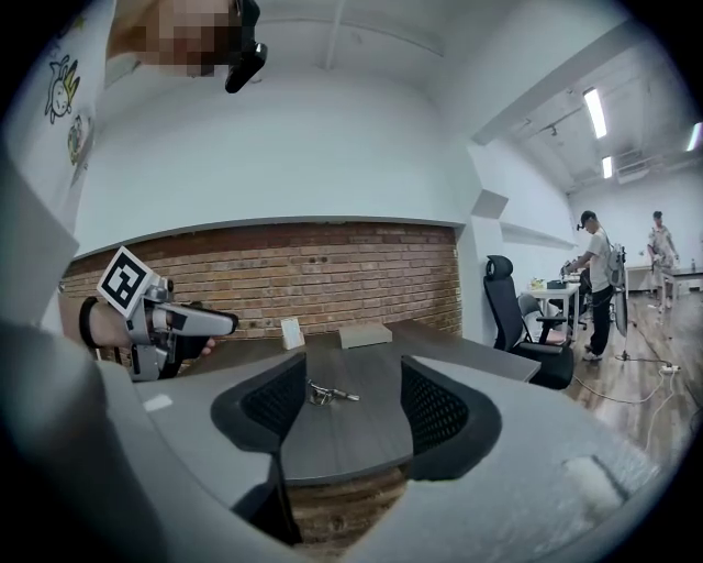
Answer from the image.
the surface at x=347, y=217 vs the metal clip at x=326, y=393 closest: the metal clip at x=326, y=393
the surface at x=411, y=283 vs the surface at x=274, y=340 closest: the surface at x=274, y=340
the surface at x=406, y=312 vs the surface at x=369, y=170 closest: the surface at x=369, y=170
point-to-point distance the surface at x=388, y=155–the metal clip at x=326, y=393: 52.2 inches
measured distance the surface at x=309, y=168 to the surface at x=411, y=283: 38.3 inches
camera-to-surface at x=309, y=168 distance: 33.7 inches
